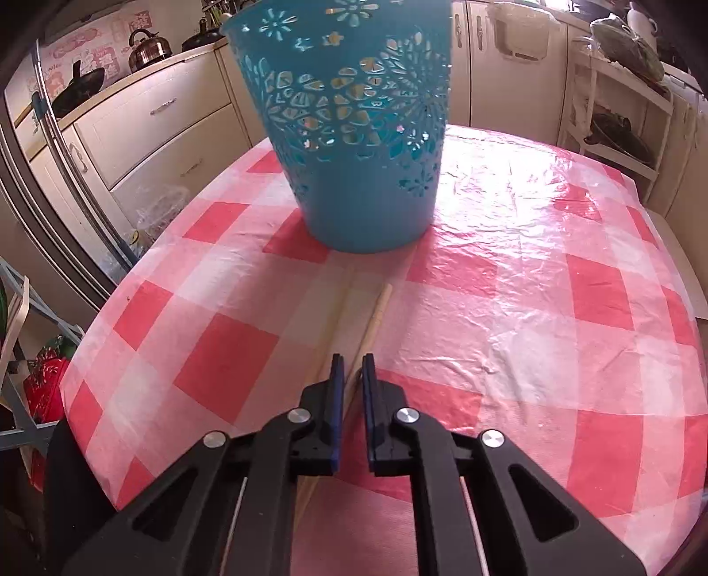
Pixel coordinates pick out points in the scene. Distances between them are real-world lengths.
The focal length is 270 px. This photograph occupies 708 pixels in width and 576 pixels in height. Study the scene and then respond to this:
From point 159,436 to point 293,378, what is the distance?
95 millimetres

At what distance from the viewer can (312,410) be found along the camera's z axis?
8.3cm

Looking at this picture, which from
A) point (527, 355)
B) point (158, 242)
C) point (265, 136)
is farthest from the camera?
point (265, 136)

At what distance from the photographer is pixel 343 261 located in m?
0.18

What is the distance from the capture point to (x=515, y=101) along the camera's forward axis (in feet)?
2.25

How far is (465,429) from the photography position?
10.4cm

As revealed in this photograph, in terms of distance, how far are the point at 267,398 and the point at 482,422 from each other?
4.11 inches

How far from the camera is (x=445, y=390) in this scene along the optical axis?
4.60 inches

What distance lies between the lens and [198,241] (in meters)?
0.22

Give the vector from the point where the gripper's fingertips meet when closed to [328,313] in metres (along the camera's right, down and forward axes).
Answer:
(-0.016, -0.027, 0.023)

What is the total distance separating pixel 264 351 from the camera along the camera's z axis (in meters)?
0.14

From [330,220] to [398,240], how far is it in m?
0.05

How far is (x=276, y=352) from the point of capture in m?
0.14

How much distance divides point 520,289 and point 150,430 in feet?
0.79

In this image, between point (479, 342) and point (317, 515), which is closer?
point (317, 515)

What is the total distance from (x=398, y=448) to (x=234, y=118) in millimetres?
1562

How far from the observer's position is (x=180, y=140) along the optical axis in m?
0.87

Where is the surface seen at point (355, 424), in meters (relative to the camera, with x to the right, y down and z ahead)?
(0.001, 0.057, 0.113)

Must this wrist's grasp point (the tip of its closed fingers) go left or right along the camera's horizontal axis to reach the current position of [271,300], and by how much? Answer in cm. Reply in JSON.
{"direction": "left", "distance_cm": 5.2}

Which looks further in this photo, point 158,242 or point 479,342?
point 158,242

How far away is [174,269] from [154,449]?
0.15 m

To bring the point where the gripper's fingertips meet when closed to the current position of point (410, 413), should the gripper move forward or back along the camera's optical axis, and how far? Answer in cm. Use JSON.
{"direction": "back", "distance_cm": 5.1}

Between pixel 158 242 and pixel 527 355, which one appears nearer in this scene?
pixel 527 355

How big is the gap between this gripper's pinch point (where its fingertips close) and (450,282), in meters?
0.07

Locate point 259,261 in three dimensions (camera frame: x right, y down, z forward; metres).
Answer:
(-0.069, -0.025, 0.187)

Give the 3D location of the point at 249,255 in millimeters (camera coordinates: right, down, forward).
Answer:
(-79, -31, 193)

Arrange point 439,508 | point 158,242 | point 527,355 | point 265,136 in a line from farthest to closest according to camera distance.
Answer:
point 265,136 → point 158,242 → point 527,355 → point 439,508
